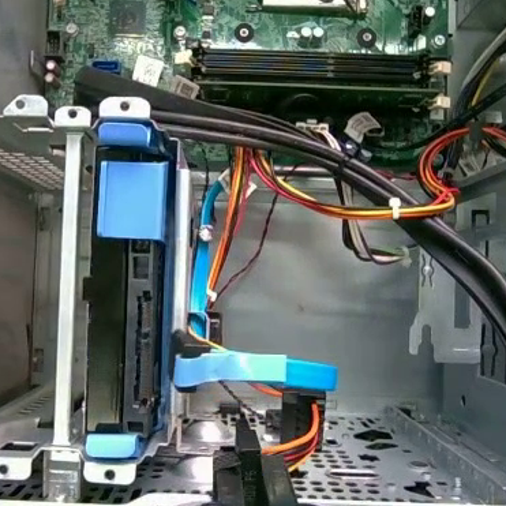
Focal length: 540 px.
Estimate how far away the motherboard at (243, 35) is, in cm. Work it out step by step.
Physical span: about 24.2 cm
Opposite edges: (48, 35), (449, 35)
Span in pixels = 449 - 48 = 401 px
Distance = focal length * physical span / span in pixels = 540 * 24.2 / 401 = 32.6 cm
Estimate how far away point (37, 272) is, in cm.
33.4
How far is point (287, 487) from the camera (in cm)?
12.5
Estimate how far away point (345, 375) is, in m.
0.334
